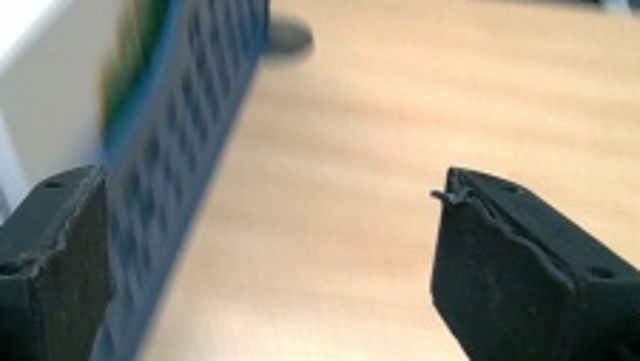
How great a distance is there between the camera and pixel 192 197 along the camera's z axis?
0.817 ft

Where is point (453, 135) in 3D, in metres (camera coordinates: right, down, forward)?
(0.063, -0.022, 0.315)

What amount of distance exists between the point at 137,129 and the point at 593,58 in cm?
29.0

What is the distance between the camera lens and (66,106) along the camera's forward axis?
0.144 meters

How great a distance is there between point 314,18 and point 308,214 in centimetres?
16.1

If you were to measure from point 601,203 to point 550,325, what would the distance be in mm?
232

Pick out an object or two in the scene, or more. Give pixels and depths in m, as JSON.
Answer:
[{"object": "white book", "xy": [49, 66], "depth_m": 0.133}]

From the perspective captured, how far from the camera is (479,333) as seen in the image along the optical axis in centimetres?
9.4

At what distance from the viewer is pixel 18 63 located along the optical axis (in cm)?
12.2

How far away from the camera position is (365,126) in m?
0.313

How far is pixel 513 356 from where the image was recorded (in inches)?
3.39

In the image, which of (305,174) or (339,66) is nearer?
(305,174)

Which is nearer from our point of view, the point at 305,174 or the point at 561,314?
the point at 561,314

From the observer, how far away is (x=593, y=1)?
5.583 ft

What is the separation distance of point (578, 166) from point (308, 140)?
4.91 inches

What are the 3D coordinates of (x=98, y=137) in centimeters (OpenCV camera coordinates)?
(-6.1, -1.2, 16.2)

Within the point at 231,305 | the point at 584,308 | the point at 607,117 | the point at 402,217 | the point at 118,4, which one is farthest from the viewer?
the point at 607,117

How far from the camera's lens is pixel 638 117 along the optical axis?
33.7cm
